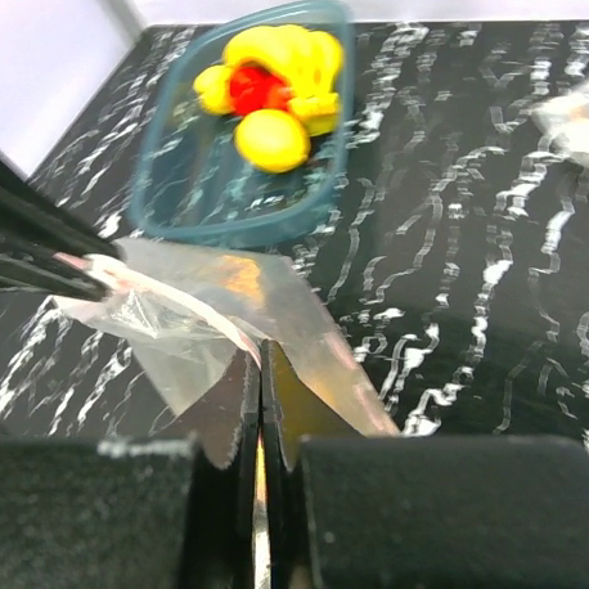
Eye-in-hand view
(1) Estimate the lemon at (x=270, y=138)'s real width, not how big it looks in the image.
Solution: 8.3 centimetres
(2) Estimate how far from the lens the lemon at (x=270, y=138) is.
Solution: 55.9 centimetres
